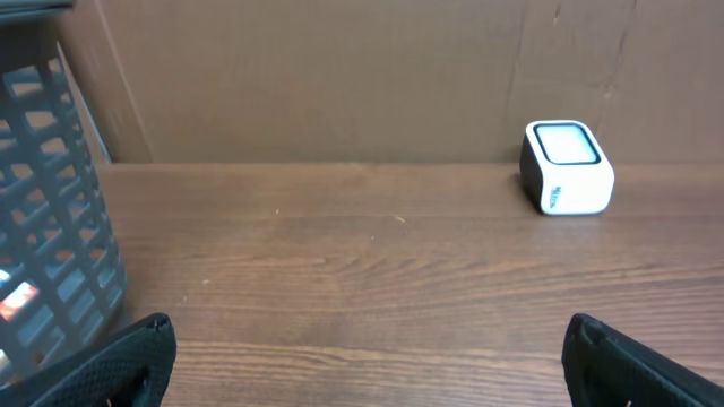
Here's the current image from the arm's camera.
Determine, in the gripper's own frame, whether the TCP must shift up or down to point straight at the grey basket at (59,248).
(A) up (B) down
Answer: (B) down
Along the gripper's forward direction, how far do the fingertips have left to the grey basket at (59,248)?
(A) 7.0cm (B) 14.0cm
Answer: (B) 14.0cm
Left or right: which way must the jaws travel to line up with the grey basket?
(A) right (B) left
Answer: (B) left
